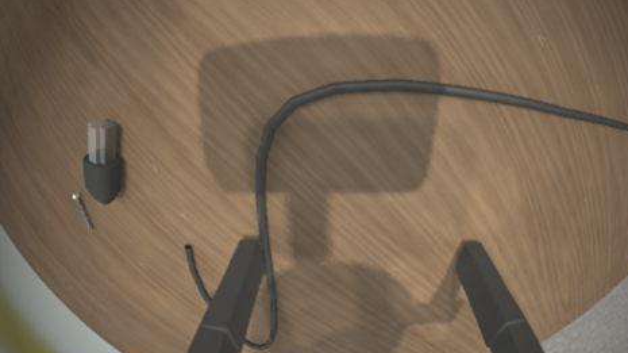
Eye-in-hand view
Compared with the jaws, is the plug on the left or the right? Left.
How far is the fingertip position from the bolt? Around 15 cm.
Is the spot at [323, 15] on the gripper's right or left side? Left.
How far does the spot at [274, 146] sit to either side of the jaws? Left: 3 cm.
